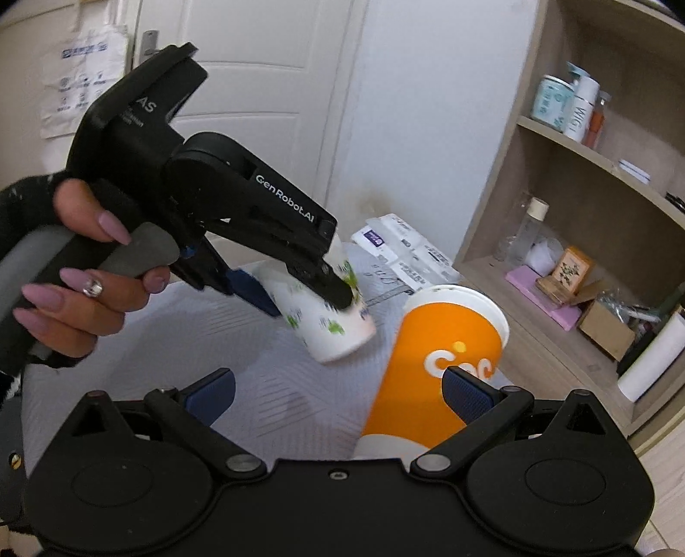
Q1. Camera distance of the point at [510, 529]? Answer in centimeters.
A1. 3 centimeters

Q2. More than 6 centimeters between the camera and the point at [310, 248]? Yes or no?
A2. yes

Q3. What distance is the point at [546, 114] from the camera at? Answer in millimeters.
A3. 395 millimeters

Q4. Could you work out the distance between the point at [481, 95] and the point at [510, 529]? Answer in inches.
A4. 41 inches

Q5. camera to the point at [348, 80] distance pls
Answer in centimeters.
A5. 112 centimeters

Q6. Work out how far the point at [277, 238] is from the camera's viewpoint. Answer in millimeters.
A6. 146 millimeters

